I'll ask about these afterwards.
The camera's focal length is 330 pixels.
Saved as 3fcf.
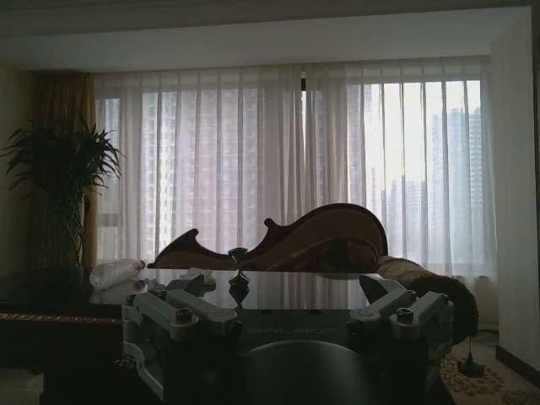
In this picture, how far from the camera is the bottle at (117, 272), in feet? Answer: 2.8 feet
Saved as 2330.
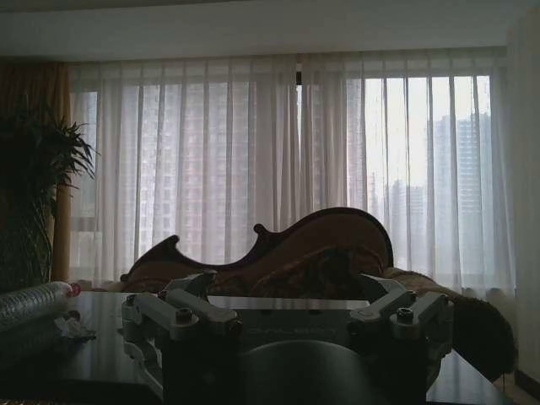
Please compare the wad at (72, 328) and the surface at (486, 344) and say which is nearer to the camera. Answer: the wad at (72, 328)
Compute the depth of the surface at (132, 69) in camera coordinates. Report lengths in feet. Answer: 9.2 feet
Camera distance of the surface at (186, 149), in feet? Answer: 9.0 feet
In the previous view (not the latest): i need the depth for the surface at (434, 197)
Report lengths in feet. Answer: 9.2 feet
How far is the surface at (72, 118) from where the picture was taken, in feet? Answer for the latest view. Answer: 9.3 feet
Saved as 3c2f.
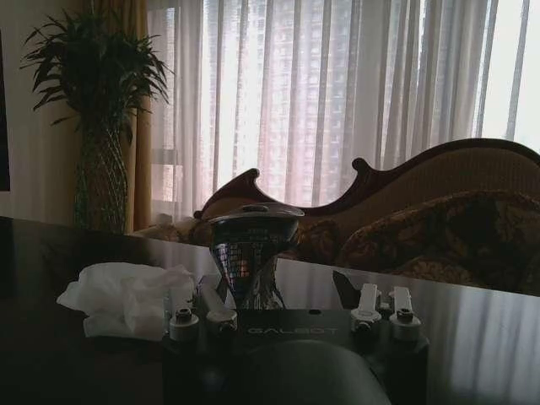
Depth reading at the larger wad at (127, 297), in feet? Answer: 0.8 feet
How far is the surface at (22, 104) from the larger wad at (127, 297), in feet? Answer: 8.7 feet
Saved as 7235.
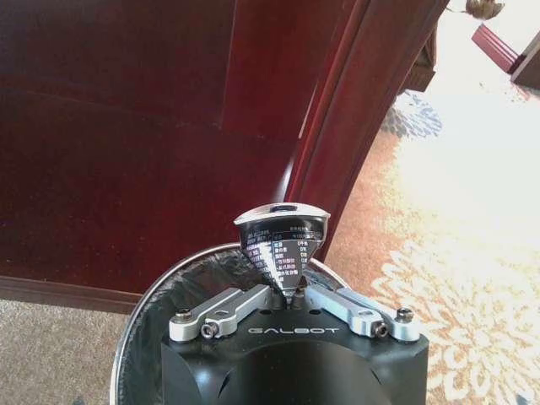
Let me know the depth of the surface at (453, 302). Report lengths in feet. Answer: 2.1 feet
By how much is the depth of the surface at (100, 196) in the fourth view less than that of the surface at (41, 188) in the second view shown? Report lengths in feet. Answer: 4.9 feet
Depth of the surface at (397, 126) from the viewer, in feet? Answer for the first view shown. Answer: 9.4 feet
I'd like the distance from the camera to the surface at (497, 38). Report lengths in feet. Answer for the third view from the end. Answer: 7.5 feet
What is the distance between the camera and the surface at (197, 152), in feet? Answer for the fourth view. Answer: 2.3 feet
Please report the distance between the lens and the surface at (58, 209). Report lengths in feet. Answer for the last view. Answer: 1.8 feet
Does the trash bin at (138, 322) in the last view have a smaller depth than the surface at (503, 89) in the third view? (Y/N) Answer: Y
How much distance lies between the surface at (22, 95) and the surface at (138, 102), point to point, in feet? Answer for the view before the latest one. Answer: 3.1 feet
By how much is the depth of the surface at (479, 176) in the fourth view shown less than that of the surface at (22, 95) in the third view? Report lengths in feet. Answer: 4.2 feet
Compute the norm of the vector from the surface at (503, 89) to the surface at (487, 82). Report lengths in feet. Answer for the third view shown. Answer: 0.3 feet
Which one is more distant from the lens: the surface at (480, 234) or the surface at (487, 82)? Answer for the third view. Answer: the surface at (487, 82)
